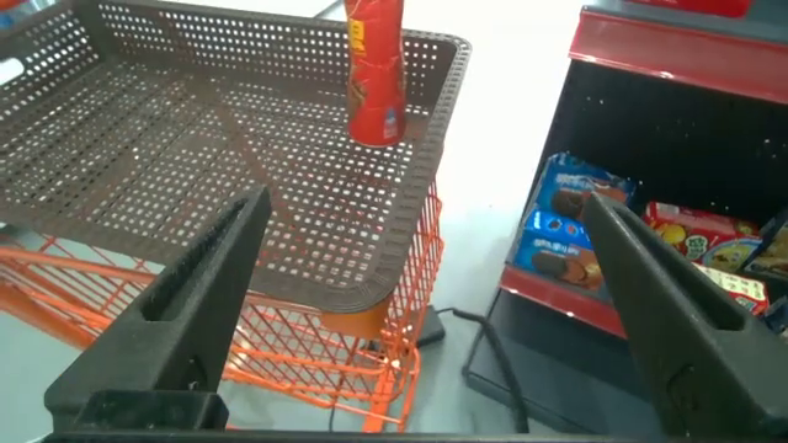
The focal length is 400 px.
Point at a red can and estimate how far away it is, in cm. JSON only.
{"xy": [376, 81], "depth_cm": 36.7}
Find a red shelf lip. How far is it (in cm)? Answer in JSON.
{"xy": [736, 65], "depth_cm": 33.1}
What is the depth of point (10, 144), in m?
0.440
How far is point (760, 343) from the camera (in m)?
0.076
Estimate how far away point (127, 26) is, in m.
0.521
